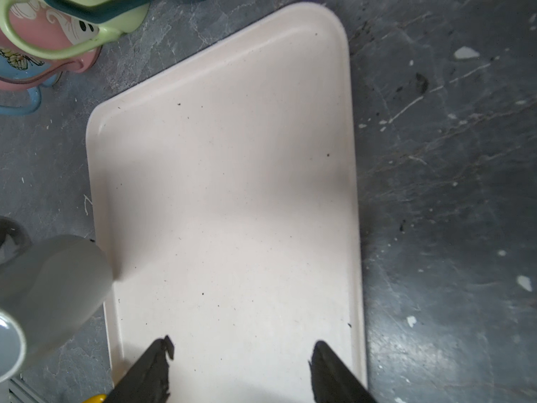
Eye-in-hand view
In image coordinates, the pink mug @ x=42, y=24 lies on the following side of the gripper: left.
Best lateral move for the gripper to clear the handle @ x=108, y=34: right.
